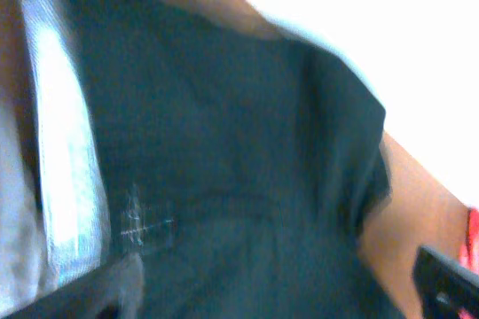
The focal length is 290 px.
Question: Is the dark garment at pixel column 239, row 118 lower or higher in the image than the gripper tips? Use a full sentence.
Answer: In the image, the dark garment at pixel column 239, row 118 appears higher than the gripper tips.

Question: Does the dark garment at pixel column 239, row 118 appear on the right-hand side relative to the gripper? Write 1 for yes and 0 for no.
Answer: 0

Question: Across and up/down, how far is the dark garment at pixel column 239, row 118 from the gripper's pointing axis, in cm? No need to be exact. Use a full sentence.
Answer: Move the gripper 5 cm to the left and 3 cm down.

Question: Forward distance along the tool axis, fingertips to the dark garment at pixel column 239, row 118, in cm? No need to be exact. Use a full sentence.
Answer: The dark garment at pixel column 239, row 118 is 24 cm ahead.

